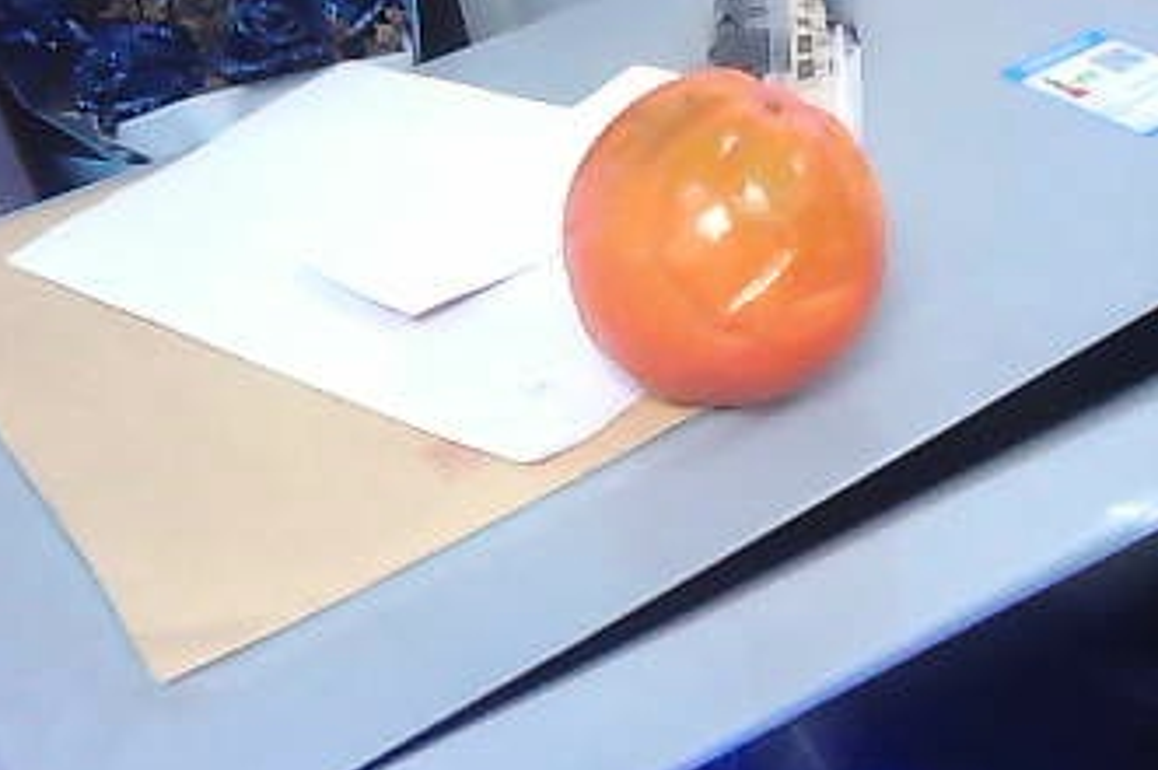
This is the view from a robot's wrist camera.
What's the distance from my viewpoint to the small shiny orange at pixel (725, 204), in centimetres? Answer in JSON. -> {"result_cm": 34.6}
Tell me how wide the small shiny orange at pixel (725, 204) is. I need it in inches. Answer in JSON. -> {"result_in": 2.9}
